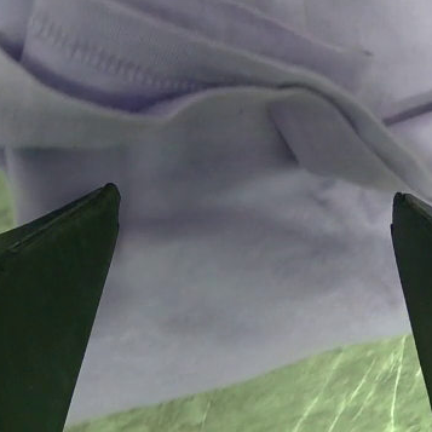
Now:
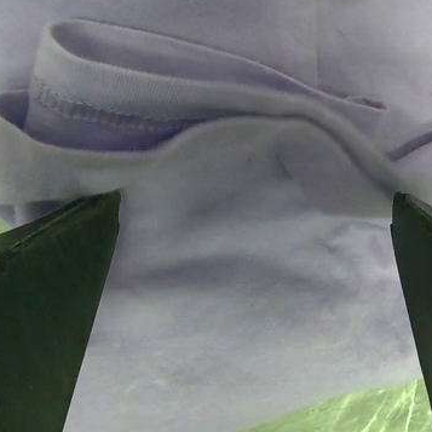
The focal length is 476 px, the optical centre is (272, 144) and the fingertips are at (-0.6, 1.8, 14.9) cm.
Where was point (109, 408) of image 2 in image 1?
[103, 356]
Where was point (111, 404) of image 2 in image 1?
[105, 353]
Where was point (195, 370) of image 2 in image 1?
[188, 320]
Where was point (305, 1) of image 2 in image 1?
out of view
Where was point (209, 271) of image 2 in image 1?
[203, 221]
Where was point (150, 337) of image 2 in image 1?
[143, 286]
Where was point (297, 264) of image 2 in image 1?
[288, 216]
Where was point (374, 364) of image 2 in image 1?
[364, 317]
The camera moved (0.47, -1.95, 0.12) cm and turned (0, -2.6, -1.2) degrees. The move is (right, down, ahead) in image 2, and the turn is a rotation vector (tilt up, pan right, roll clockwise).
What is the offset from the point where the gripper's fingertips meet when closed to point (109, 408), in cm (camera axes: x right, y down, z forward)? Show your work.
Match in image 1: (103, 356)
Lens distortion: small
Without the rotation = (103, 356) rotated by (0, 2.6, 1.2) degrees = (123, 350)
Disparity in y = 350 - 408 = -58 px
Pixels from centre = 350 - 144 = 206 px
Depth = (focal length × move down - pixels from centre × move ahead) / disparity = (476 × (-1.95) - 206 × 0.12) / (-58) = (-928.2 - 24.72) / (-58) = -952.92 / (-58) = 16.4 cm
Right of the camera = (x - centre x) × depth / focal length = (109 - 272) × 16.4 / 476 = -5.6 cm
Down from the camera = (y - centre y) × depth / focal length = (408 - 144) × 16.4 / 476 = 9.1 cm
From the fingertips = (right, down, depth) - fingertips = (-5.6, 9.1, 16.4) - (-0.6, 1.8, 14.9) = (-5.0, 7.3, 1.5) cm
Would closing now pinch that exact spot? no
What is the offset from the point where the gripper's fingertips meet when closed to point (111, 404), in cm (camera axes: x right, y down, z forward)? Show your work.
Match in image 1: (105, 353)
Lens distortion: small
Without the rotation = (105, 353) rotated by (0, 2.6, 1.2) degrees = (125, 347)
Disparity in y = 347 - 404 = -57 px
Pixels from centre = 347 - 144 = 203 px
Depth = (focal length × move down - pixels from centre × move ahead) / disparity = (476 × (-1.95) - 203 × 0.12) / (-57) = (-928.2 - 24.36) / (-57) = -952.56 / (-57) = 16.7 cm
Right of the camera ≈ -5.7 cm
Down from the camera ≈ 9.3 cm
From the fingertips = (right, down, depth) - fingertips = (-5.7, 9.3, 16.7) - (-0.6, 1.8, 14.9) = (-5.1, 7.5, 1.8) cm
Would closing now pinch that exact spot? no
